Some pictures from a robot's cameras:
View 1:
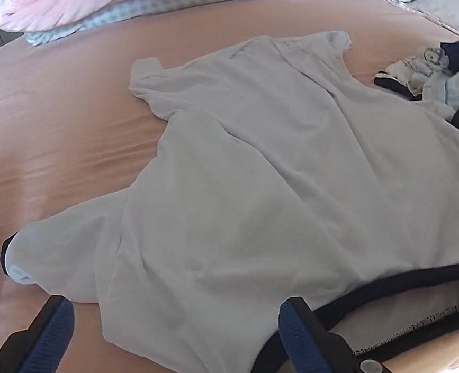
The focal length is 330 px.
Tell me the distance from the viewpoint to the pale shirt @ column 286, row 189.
0.231 metres
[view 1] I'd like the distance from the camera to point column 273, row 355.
0.148 metres
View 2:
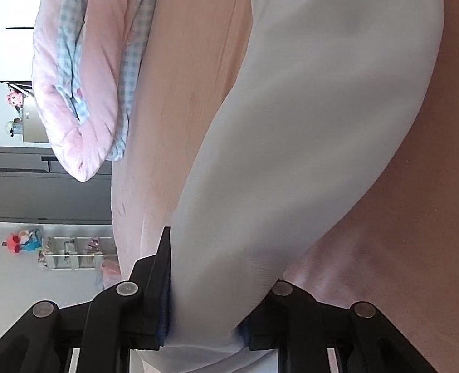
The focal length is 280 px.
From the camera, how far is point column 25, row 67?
1.449 metres
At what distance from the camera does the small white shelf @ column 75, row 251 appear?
2.309 metres
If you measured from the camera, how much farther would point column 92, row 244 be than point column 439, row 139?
2.352 metres
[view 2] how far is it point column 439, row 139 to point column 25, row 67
2.184 metres
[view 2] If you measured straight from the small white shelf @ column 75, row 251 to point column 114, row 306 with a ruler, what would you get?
2.711 metres
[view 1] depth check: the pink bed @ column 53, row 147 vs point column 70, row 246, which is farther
The pink bed @ column 53, row 147
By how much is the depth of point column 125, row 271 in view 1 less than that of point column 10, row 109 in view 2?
1.615 metres
